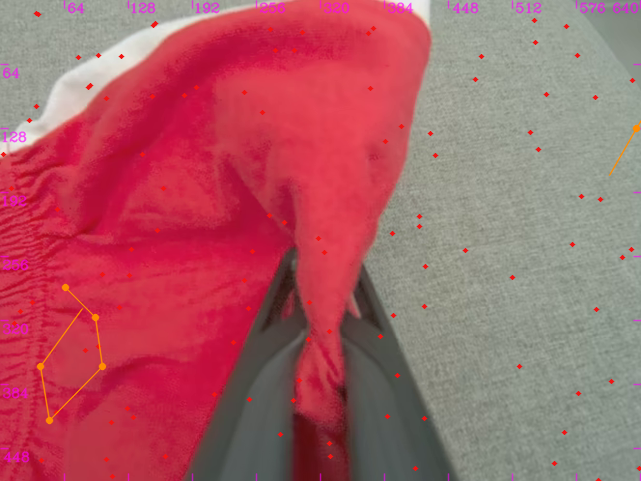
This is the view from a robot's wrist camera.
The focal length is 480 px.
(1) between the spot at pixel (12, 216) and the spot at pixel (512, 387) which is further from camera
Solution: The spot at pixel (512, 387) is further.
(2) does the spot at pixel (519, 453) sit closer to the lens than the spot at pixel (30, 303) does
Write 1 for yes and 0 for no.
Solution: 0
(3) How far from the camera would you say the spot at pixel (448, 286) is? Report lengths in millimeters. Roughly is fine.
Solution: Roughly 184 mm.
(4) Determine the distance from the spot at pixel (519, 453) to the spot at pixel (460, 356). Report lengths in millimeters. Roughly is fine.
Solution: The distance is about 37 mm.
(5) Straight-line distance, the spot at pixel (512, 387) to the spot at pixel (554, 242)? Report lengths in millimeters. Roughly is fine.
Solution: Best guess: 58 mm.
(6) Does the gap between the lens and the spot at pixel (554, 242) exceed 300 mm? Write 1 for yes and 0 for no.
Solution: 0
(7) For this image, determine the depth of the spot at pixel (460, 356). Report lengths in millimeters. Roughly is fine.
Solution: Its depth is about 174 mm.
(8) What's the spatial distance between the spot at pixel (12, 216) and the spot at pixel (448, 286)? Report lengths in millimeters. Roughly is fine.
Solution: Around 155 mm.
